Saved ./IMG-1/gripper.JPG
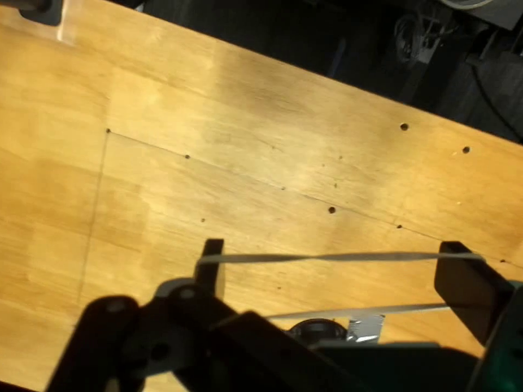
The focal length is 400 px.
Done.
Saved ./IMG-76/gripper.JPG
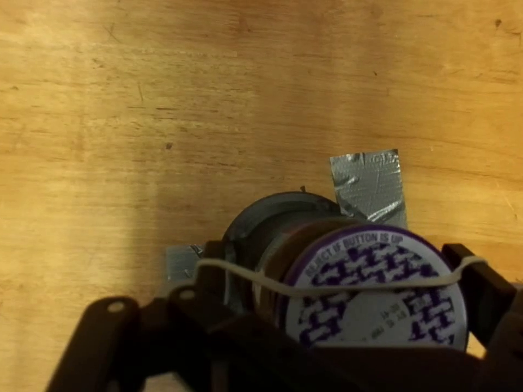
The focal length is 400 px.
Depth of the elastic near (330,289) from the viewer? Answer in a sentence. From the look of it, the elastic near (330,289) is 132mm from the camera.
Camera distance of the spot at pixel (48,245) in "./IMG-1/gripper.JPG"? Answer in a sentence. The camera sees the spot at pixel (48,245) in "./IMG-1/gripper.JPG" at a depth of 558mm.
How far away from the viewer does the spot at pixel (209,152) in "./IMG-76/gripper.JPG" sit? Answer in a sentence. The spot at pixel (209,152) in "./IMG-76/gripper.JPG" appears at a camera distance of 260mm.
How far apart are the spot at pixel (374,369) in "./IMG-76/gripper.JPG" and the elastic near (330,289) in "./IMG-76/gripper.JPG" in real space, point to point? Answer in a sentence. From the spot at pixel (374,369) in "./IMG-76/gripper.JPG" to the elastic near (330,289) in "./IMG-76/gripper.JPG" it is 44mm.
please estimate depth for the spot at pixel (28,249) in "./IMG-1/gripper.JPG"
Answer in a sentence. The camera depth at the spot at pixel (28,249) in "./IMG-1/gripper.JPG" is 561mm.
